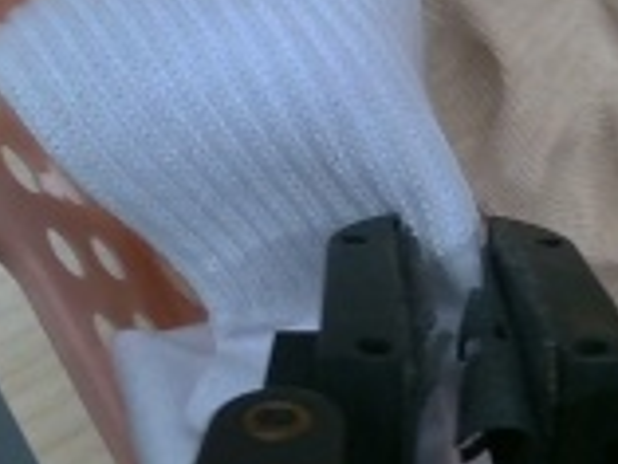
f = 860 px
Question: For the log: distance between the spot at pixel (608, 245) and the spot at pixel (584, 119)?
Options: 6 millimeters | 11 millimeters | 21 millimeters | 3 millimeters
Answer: 21 millimeters

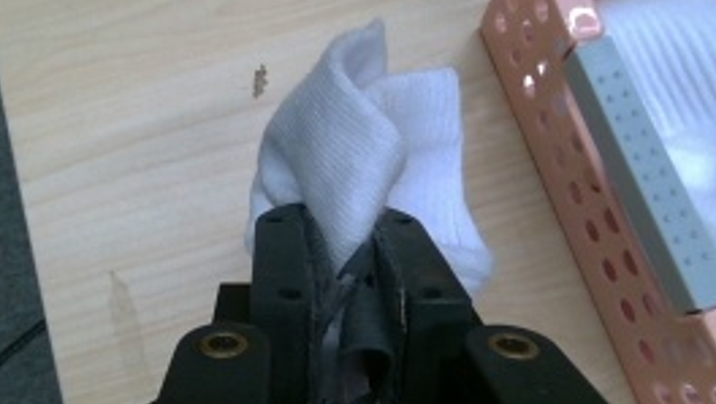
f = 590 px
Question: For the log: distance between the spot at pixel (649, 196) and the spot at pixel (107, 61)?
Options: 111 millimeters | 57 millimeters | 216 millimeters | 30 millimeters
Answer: 216 millimeters

